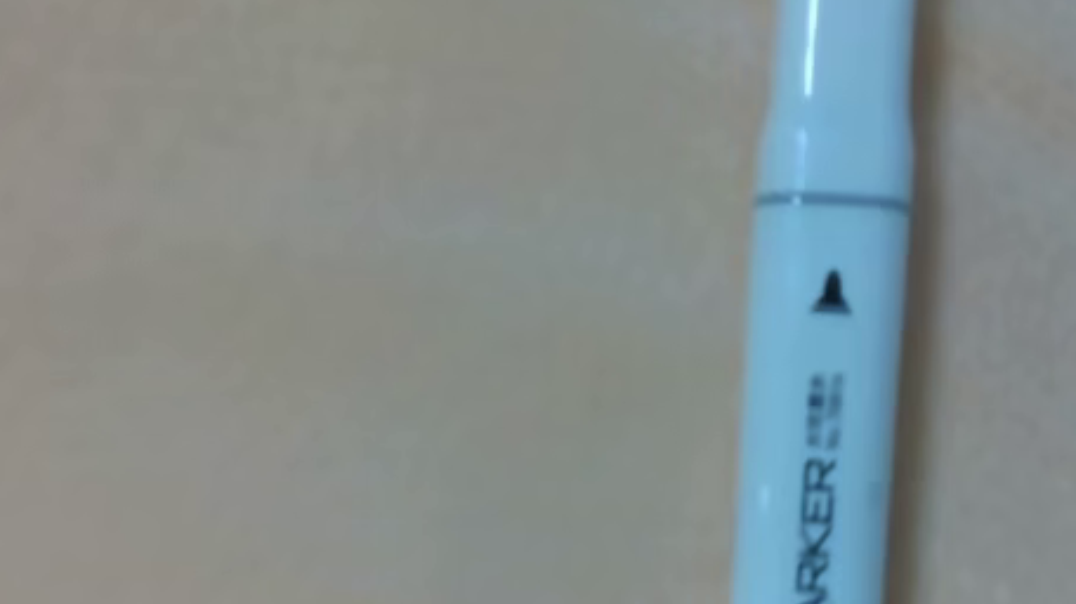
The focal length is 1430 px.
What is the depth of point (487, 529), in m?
0.151
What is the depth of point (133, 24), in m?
0.149
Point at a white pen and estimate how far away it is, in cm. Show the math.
Position in the image: (834, 161)
Endpoints: (743, 439), (894, 448)
Apparent size = sqrt((894 - 743)^2 + (448 - 439)^2) = 151 px
Physical size: about 1.5 cm
Depth = focal length * physical size / apparent size = 1430 * 1.5 / 151 = 14.2 cm
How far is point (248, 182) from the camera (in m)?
0.150
